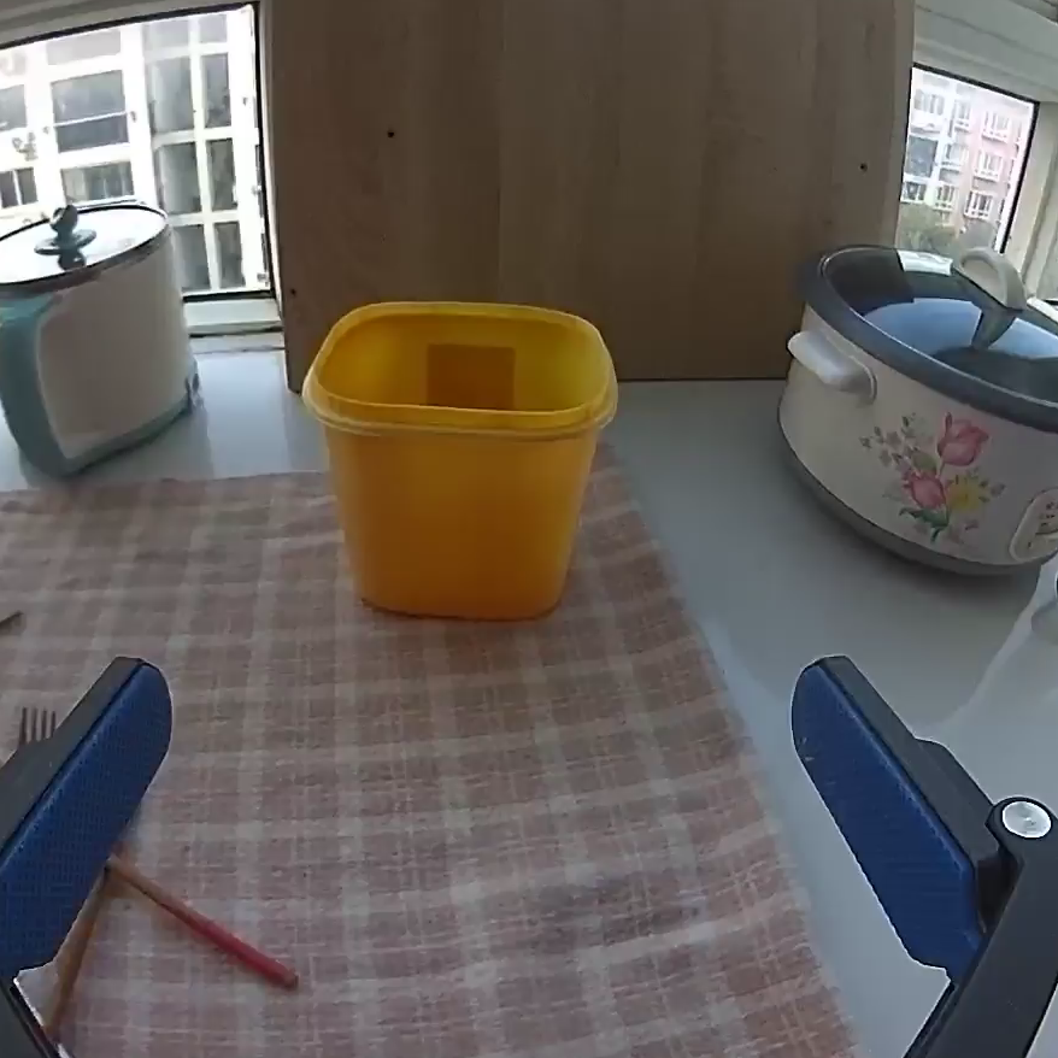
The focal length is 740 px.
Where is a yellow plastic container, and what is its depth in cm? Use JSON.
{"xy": [459, 415], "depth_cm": 31.7}
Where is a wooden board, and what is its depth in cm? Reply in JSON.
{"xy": [619, 110], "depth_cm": 53.3}
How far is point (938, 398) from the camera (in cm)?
37.1
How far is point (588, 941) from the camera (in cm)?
25.4
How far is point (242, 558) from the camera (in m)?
0.44
